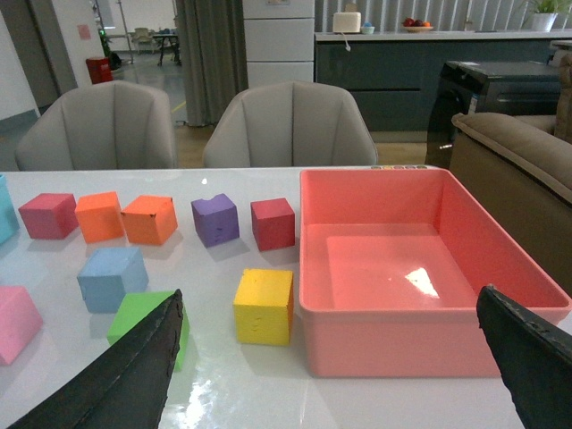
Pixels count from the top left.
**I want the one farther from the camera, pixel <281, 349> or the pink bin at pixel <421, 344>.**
pixel <281, 349>

